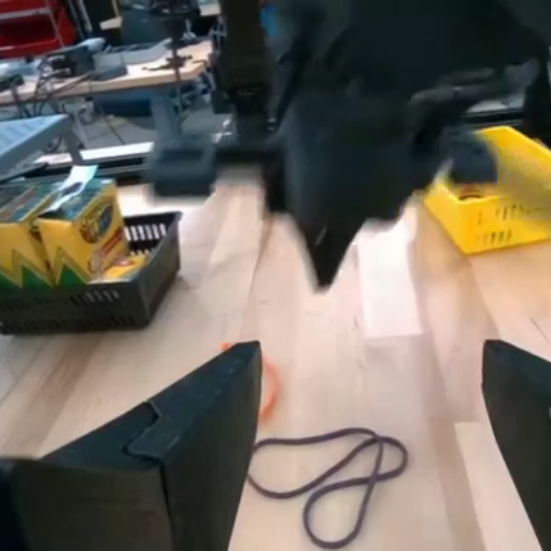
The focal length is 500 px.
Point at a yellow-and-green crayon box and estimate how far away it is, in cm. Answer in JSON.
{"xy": [78, 224], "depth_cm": 35.2}
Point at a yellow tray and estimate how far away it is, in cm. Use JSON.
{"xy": [490, 221], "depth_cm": 40.3}
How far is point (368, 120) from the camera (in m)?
0.175
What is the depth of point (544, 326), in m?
0.337
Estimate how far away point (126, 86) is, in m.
1.698
